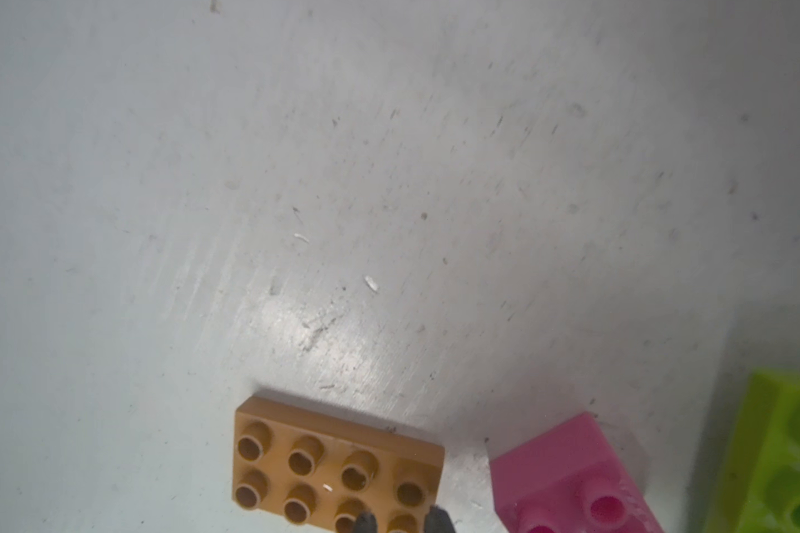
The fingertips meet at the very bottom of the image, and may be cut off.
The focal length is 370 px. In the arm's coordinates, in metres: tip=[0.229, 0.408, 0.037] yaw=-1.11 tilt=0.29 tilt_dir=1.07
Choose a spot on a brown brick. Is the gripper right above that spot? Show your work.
Brown brick: pixel (335, 473)
Spot straight below the gripper: (387, 485)
Gap right in the picture ≈ -0.016 m
Gap up in the picture ≈ 0.001 m
Picture right, in the arm's axes = (cos(yaw), sin(yaw)) = (cos(-1.11), sin(-1.11)) = (0.445, -0.896)
Picture up, in the arm's axes = (-sin(yaw), cos(yaw)) = (0.896, 0.445)
Move = gap right × picture right + gap up × picture up = -0.016 × (0.445, -0.896) + 0.001 × (0.896, 0.445) = (-0.006, 0.015) m
Goal = tip + move = (0.229, 0.408) + (-0.006, 0.015) = (0.223, 0.423) m
Length of the move = √((-0.006)² + 0.015²) = 0.016 m
Lined up (within 0.02 m)? 0.016 < 0.02, so yes
